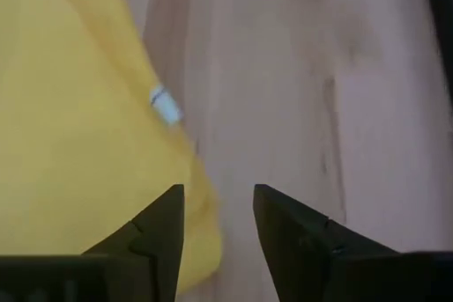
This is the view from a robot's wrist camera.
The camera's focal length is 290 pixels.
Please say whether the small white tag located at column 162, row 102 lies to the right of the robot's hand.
No.
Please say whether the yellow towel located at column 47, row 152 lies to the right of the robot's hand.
No.
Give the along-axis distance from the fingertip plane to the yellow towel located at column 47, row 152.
41 mm.
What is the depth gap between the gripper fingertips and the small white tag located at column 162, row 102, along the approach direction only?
68 mm.
